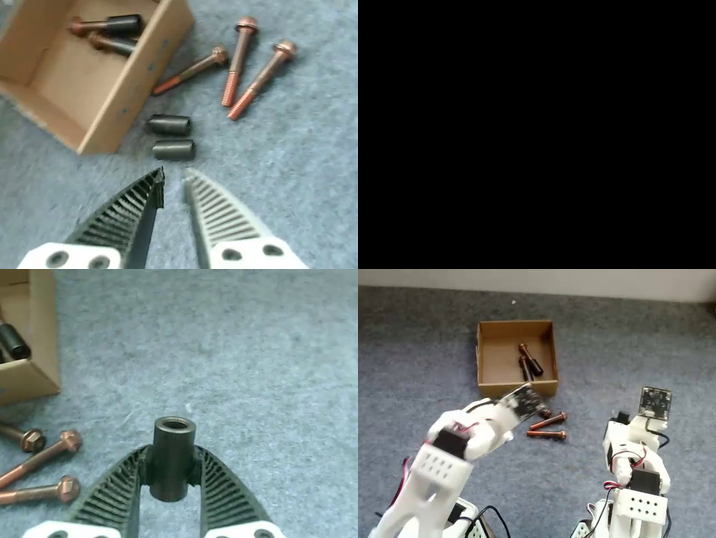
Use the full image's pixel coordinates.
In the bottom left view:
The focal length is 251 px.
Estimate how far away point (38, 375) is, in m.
0.20
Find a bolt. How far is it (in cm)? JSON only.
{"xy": [39, 459], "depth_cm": 20.3}
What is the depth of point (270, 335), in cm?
25.4
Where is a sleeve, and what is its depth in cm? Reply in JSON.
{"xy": [172, 457], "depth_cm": 10.4}
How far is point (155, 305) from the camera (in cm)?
27.0
